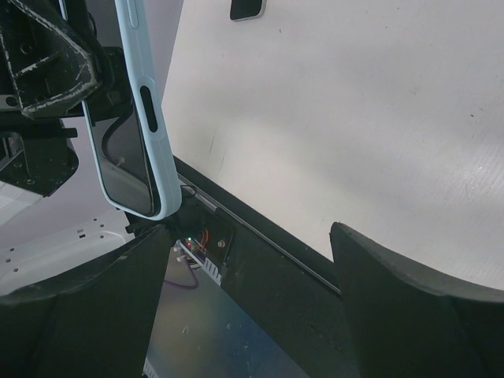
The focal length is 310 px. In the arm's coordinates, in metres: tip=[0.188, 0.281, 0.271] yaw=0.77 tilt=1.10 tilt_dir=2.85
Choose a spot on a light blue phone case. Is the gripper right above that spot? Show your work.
Light blue phone case: at (131, 17)
Spot straight below the gripper: (413, 211)
Gap right in the image ≈ -0.013 m
Gap up in the image ≈ 0.087 m
Image right, in the arm's axes = (cos(yaw), sin(yaw)) = (cos(0.77), sin(0.77)) = (0.718, 0.696)
Image up, in the arm's axes = (-sin(yaw), cos(yaw)) = (-0.696, 0.718)
Move = gap right × image right + gap up × image up = -0.013 × (0.718, 0.696) + 0.087 × (-0.696, 0.718) = (-0.070, 0.053) m
New position = tip + move = (0.188, 0.281) + (-0.070, 0.053) = (0.118, 0.334) m
Length of the move = √((-0.070)² + 0.053²) = 0.088 m
Lined up (within 0.02 m)? 0.088 ≥ 0.02, so no
